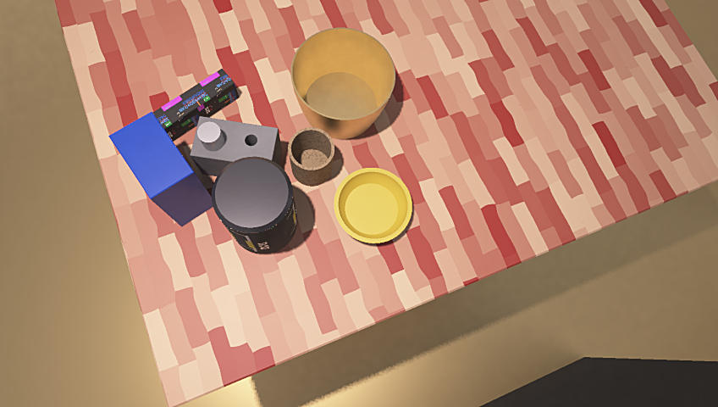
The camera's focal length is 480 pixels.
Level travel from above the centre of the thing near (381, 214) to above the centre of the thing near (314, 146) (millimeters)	87
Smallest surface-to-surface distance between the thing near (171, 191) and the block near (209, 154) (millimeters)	6
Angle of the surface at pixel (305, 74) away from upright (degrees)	10
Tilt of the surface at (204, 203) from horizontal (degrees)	90
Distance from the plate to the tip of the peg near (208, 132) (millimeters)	23
